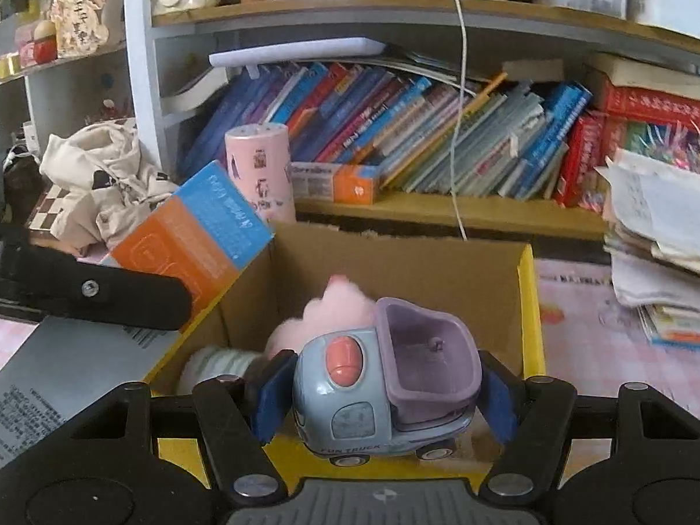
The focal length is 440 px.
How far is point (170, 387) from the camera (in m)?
0.252
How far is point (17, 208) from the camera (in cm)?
56.0
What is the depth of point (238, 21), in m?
0.596
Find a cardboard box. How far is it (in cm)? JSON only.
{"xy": [530, 310], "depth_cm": 27.4}
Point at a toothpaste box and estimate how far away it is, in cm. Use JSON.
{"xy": [187, 241], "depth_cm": 14.6}
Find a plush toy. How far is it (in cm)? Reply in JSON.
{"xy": [333, 317], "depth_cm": 32.1}
